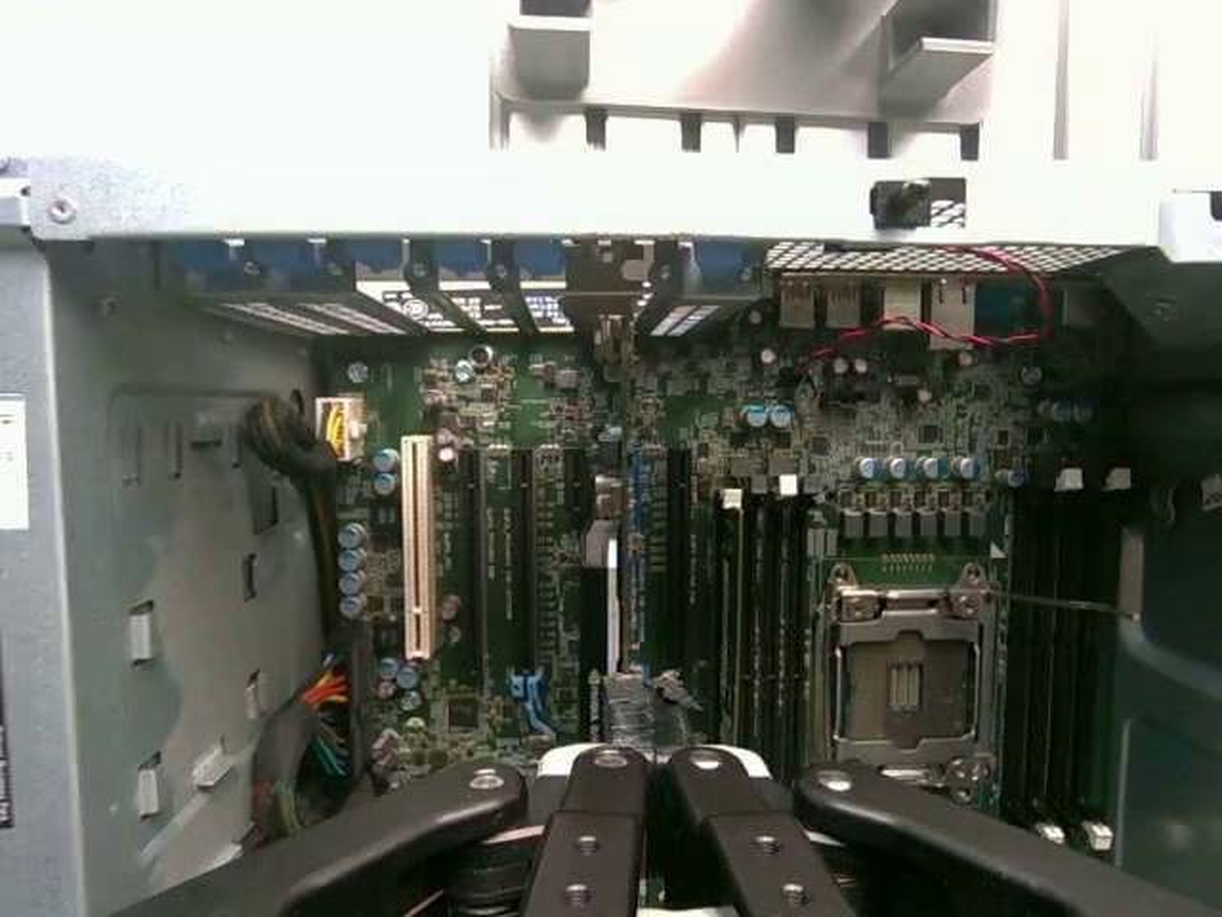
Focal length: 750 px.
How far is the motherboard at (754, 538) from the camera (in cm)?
30.4
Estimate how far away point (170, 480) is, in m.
0.194
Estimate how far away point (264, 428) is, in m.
0.231
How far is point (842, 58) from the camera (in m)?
0.307
